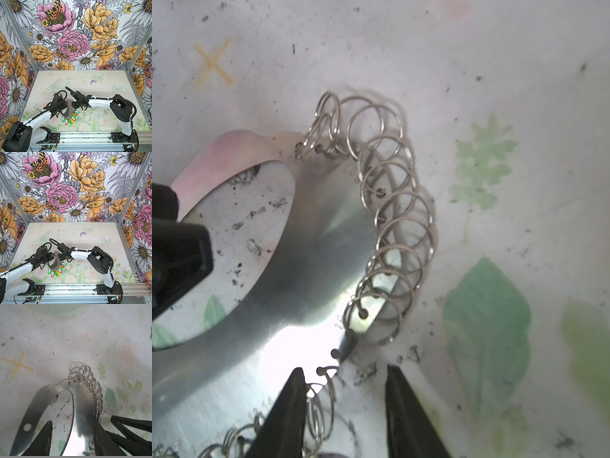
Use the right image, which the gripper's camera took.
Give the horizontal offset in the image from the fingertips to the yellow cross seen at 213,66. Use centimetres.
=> To line the gripper up with the yellow cross seen at 213,66, it needs to move 6.6 cm to the left.
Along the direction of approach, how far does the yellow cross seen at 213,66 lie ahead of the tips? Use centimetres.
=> Along where the gripper points, the separation between its tips and the yellow cross seen at 213,66 is 10.5 cm.
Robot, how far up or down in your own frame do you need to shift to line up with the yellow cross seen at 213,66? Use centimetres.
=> The up/down offset of the yellow cross seen at 213,66 from the tool axis, in the gripper frame, is 8.8 cm up.
